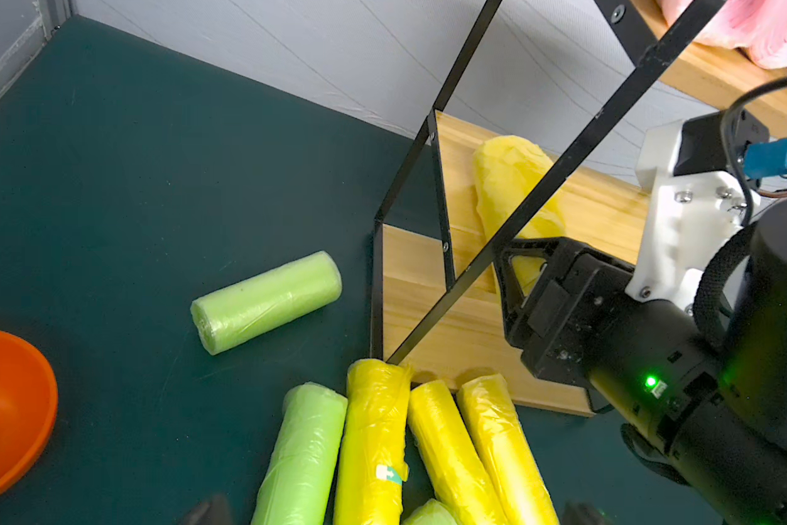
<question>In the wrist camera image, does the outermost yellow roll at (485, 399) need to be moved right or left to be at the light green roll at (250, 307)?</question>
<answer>left</answer>
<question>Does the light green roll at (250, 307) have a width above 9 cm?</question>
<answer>no</answer>
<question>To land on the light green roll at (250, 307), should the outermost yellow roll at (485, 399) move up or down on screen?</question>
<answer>up</answer>
